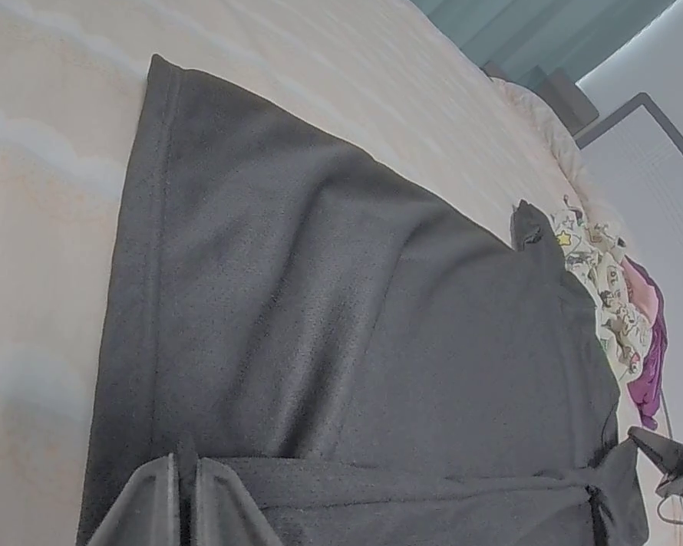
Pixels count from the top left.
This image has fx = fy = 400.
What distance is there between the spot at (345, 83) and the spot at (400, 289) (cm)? about 20.5 centimeters
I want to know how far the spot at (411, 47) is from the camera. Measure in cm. about 65.5 centimeters
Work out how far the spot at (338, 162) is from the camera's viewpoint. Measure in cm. about 22.3 centimeters
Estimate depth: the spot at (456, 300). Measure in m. about 0.262 meters
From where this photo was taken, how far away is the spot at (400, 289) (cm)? about 21.9 centimeters
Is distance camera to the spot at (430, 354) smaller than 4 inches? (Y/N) N
